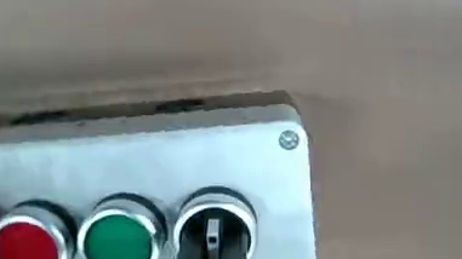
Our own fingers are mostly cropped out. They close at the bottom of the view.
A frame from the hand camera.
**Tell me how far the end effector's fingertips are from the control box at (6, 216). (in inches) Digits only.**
3

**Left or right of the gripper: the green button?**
left

